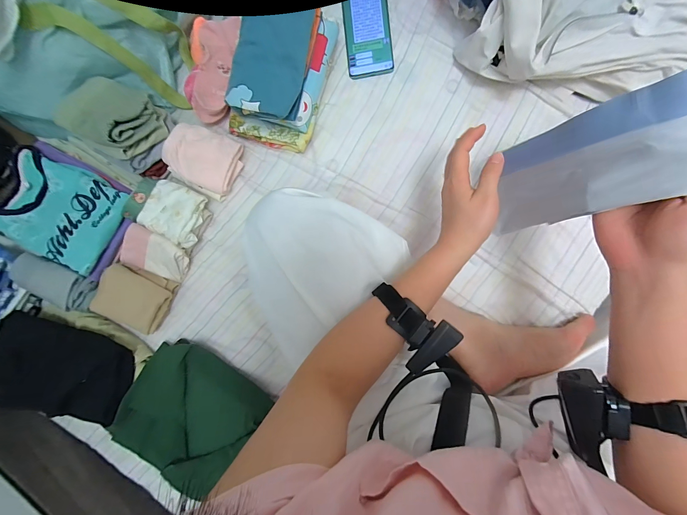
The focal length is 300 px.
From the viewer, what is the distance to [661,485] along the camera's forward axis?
247 mm

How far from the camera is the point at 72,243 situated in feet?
1.570

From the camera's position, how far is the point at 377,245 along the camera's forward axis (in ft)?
1.262

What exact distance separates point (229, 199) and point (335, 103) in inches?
9.50

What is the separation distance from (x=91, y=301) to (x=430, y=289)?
56.0 cm

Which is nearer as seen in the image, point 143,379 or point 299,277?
point 299,277

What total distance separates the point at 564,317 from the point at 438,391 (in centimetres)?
25.4

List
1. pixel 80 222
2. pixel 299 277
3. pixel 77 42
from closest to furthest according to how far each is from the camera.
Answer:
pixel 299 277 < pixel 77 42 < pixel 80 222

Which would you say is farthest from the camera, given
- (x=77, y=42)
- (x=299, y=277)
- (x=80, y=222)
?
(x=80, y=222)

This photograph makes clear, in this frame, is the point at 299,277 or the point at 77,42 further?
the point at 77,42

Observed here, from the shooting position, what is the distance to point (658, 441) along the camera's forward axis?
25.5 centimetres

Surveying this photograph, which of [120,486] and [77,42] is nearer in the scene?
[77,42]

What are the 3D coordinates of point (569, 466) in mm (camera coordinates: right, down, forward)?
(174, 160, 228)

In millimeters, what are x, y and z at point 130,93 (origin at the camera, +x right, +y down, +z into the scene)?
(-313, -242, 438)

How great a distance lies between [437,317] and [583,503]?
0.278 m

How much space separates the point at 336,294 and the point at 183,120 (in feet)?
1.431

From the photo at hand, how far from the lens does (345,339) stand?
1.093ft

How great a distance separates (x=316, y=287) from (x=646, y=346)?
0.314 m

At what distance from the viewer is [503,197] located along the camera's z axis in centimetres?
39.3

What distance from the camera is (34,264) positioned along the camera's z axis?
48.2 centimetres

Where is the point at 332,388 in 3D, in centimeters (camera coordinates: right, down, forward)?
(-1.1, 13.3, 30.0)

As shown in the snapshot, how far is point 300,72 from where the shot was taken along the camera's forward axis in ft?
1.365

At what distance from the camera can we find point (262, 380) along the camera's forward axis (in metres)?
0.511
